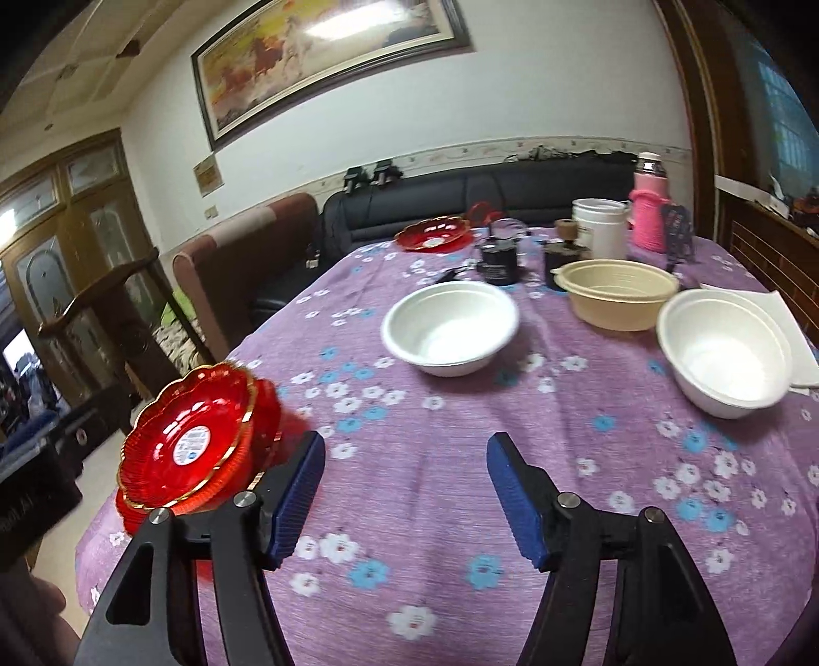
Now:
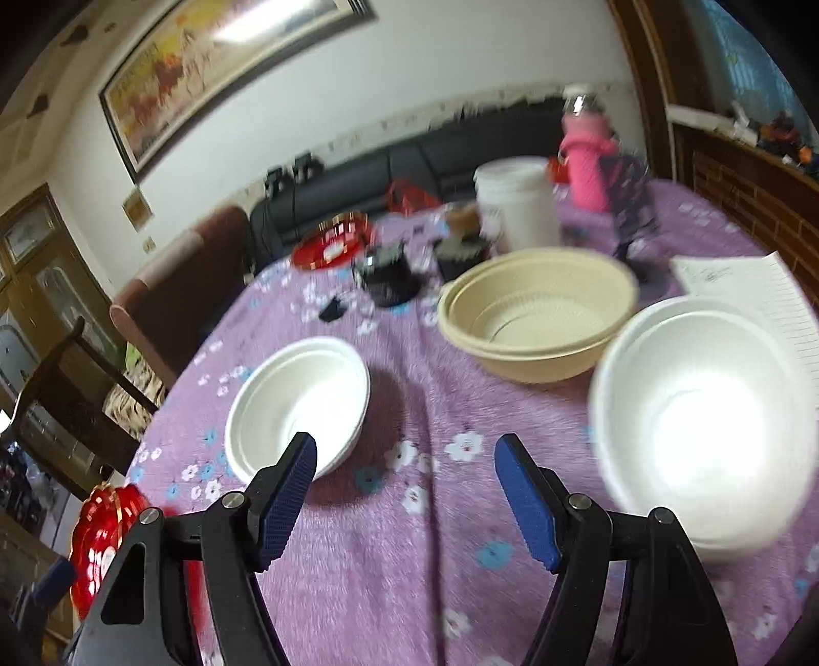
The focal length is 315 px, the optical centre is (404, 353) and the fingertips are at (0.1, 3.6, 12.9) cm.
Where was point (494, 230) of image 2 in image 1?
[584, 244]
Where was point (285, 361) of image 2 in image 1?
[435, 293]
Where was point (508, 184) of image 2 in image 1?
[598, 212]
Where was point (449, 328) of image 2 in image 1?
[570, 284]
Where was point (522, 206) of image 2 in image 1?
[607, 230]
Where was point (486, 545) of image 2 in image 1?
[598, 417]
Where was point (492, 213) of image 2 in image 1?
[585, 231]
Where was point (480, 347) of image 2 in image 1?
[593, 293]
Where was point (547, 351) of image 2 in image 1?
[631, 298]
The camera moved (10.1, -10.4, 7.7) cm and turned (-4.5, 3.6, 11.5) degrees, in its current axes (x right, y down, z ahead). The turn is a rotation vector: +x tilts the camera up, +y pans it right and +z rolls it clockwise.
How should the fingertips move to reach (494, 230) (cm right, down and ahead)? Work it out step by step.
Same point in image 1: (584, 244)
Lens distortion: too large to triangulate
Depth by eye: about 28.6 cm
Right of the camera: about 8.9 cm
Down from the camera: about -12.2 cm
From the fingertips = (right, down, depth) - fingertips = (8.9, -12.2, 28.6) - (0.1, 3.6, 12.9) = (8.8, -15.8, 15.7) cm
Between the fingers? no
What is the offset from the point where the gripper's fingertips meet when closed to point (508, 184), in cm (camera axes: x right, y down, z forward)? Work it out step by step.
Same point in image 1: (598, 212)
Lens distortion: too large to triangulate
Depth by eye: about 25.6 cm
Right of the camera: about 9.9 cm
Down from the camera: about -16.1 cm
From the fingertips = (right, down, depth) - fingertips = (9.9, -16.1, 25.6) - (0.1, 3.6, 12.9) = (9.8, -19.7, 12.7) cm
Between the fingers? no
